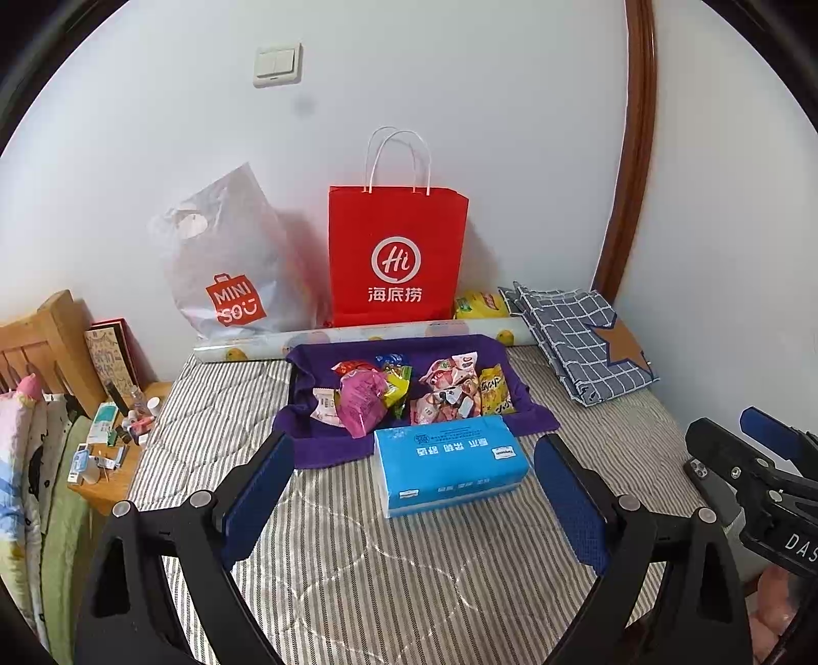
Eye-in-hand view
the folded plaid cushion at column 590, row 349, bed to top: 9 centimeters
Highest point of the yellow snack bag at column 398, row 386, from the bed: 6 centimeters
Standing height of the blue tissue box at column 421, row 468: 6 centimeters
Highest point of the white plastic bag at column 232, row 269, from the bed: 30 centimeters
